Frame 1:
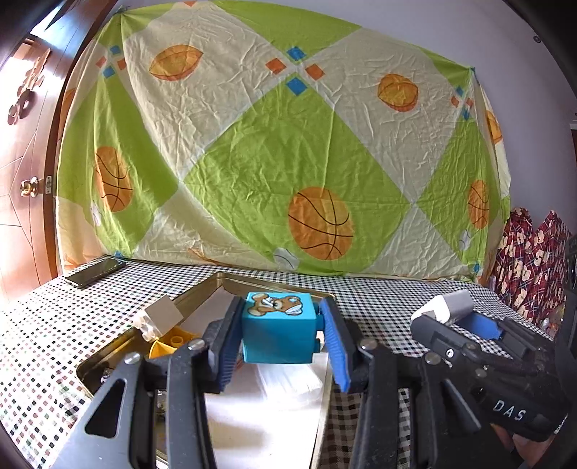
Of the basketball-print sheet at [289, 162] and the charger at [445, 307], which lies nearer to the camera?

The charger.

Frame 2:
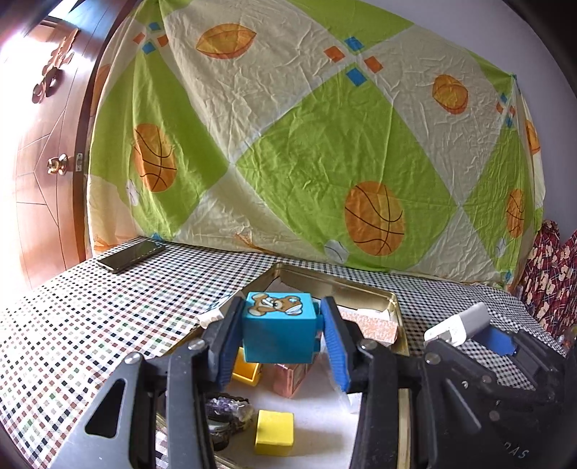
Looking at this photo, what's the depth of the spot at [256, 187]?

18 inches.

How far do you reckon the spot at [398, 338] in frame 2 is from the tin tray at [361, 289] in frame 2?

4 inches.

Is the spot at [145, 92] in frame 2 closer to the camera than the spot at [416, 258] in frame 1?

Yes.

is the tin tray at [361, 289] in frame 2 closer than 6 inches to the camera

No.

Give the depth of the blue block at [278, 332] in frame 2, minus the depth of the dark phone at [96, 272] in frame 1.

-10 inches.

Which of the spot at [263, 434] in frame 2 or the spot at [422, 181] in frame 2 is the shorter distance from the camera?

The spot at [263, 434] in frame 2.

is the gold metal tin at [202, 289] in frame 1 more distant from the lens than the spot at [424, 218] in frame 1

No.

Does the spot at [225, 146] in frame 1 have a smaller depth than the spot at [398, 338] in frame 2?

No.

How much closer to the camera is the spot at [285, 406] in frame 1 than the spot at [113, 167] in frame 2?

11 inches.

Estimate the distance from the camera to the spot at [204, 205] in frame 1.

18 inches.

